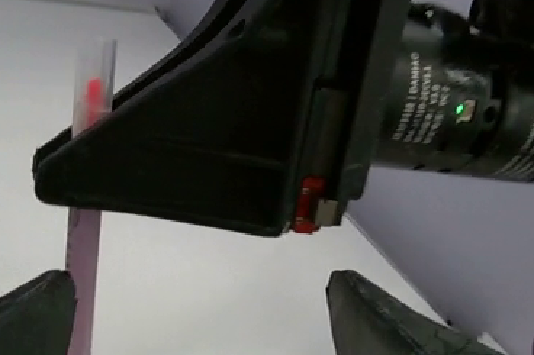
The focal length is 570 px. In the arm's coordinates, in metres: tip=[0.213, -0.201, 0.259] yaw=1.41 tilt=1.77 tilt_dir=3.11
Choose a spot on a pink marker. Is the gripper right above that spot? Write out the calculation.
Pink marker: at (97, 58)
Spot straight below the gripper: below the image
Offset right in the image ≈ -0.046 m
Offset up in the image ≈ 0.069 m
Image right, in the arm's axes = (cos(yaw), sin(yaw)) = (cos(1.41), sin(1.41)) = (0.160, 0.987)
Image up, in the arm's axes = (-sin(yaw), cos(yaw)) = (-0.987, 0.160)
Move = offset right × image right + offset up × image up = -0.046 × (0.160, 0.987) + 0.069 × (-0.987, 0.160) = (-0.075, -0.034) m
Target = tip + move = (0.213, -0.201) + (-0.075, -0.034) = (0.138, -0.235) m
Distance to move = √((-0.075)² + (-0.034)²) = 0.082 m
Lined up (within 0.02 m)? 0.082 ≥ 0.02, so no
